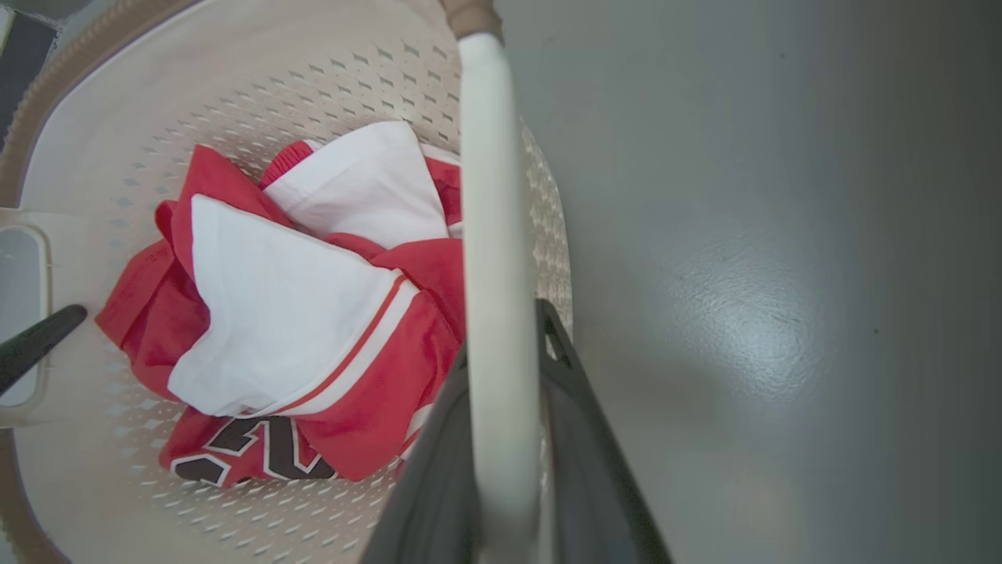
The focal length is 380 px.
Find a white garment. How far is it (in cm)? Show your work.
Location: (356, 190)
Edge pixels: (296, 222), (429, 173)
Span in pixels = √((429 - 296)² + (222 - 173)²) = 142 px
Actual span ≈ 7.5 cm
Distance from the camera = focal length · actual span / span in pixels = 380 · 7.5 / 142 = 20.1 cm
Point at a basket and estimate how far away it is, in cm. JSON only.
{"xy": [248, 75], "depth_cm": 16.3}
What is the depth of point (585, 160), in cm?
21.3
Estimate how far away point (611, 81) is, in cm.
20.8
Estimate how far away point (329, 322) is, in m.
0.179
